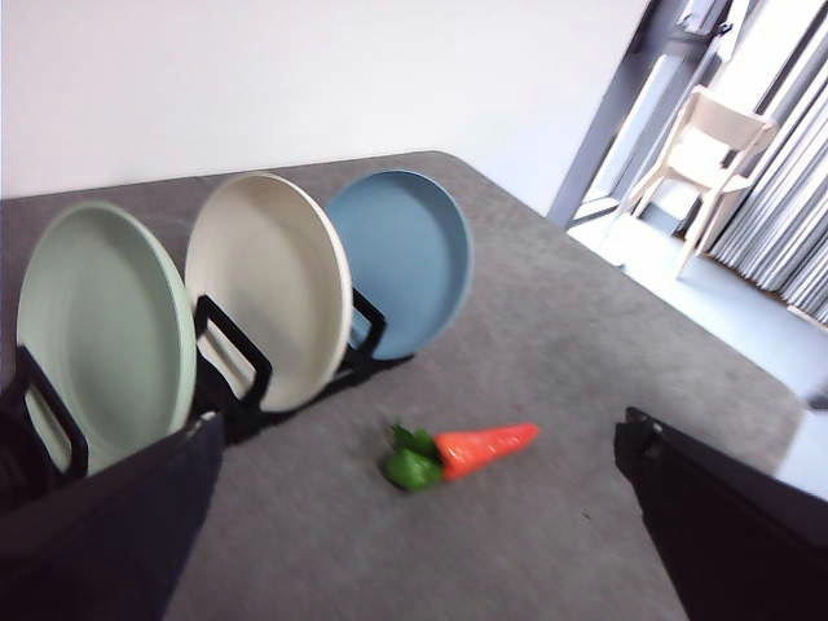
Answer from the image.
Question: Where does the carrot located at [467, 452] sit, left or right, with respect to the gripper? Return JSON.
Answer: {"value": "right"}

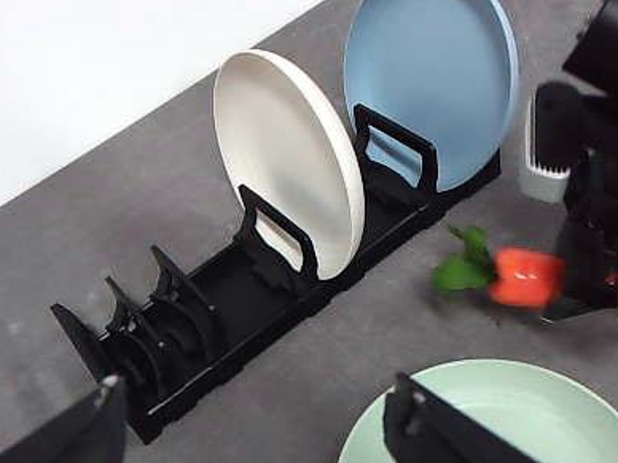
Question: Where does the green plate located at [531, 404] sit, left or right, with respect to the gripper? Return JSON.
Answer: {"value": "right"}

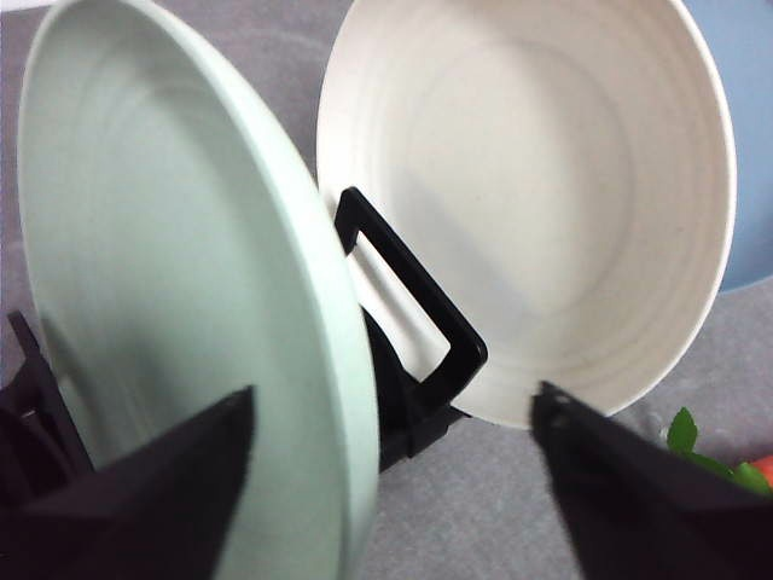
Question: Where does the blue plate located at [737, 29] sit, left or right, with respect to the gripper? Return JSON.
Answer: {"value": "right"}

